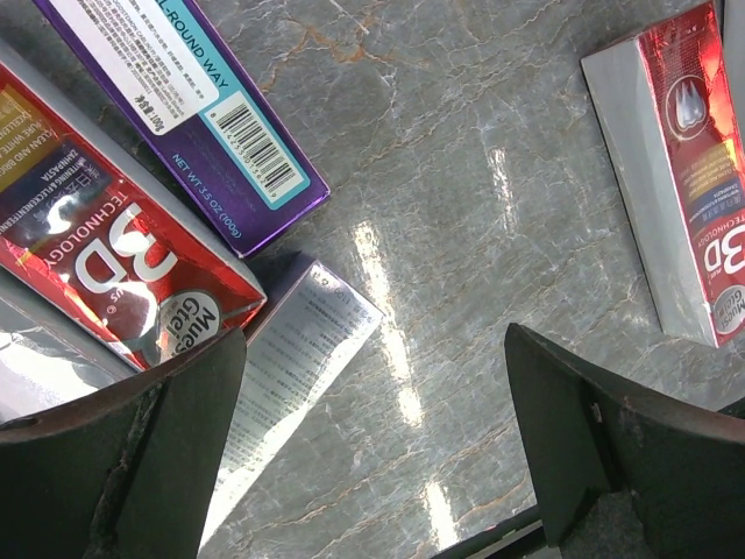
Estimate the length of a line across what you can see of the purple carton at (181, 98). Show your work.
Physical size ≈ 4.7 cm
Endpoints: (139, 132), (234, 56)
Size in pixels = √((234 - 139)² + (132 - 56)²) = 122 px
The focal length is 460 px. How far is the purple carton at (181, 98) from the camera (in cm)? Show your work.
Depth = focal length × physical size / size in pixels = 460 × 4.7 / 122 = 17.7 cm
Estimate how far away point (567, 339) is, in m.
0.294
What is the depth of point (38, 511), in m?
0.061
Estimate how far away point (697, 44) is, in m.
0.244
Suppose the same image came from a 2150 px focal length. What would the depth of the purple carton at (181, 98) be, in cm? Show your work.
Depth = focal length × physical size / size in pixels = 2150 × 4.7 / 122 = 82.8 cm
